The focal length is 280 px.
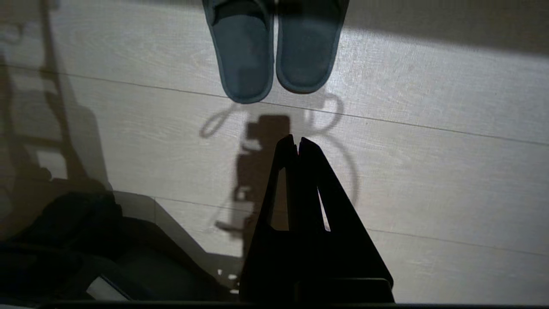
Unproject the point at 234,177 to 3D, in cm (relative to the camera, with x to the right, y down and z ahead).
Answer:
(-7.1, 3.8, 47.6)

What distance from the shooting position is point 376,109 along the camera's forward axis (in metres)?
0.426

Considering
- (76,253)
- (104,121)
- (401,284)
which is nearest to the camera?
(76,253)

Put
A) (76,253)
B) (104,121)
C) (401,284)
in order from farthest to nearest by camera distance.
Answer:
(401,284) → (104,121) → (76,253)

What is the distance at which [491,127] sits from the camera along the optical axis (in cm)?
42.4

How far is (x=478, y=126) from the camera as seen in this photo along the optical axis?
16.73 inches

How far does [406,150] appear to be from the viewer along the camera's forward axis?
0.444 m

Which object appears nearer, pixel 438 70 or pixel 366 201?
pixel 438 70

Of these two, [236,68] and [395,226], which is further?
[395,226]

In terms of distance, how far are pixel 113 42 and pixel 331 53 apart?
326mm

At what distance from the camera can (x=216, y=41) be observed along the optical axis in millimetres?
399

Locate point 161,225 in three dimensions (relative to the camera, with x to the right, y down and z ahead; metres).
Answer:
(-0.215, 0.132, 0.515)

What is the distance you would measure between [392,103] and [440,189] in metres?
0.173

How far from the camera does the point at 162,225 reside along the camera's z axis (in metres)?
0.516

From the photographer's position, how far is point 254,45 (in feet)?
1.288

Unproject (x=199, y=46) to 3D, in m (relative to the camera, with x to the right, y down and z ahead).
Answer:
(-0.113, -0.162, 0.410)

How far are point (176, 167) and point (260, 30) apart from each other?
26.3cm

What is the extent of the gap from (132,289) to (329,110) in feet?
1.187

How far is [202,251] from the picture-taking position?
530 millimetres

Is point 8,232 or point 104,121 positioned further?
point 8,232

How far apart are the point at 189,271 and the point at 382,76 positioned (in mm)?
470

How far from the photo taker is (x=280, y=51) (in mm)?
394

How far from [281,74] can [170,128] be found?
0.670 ft
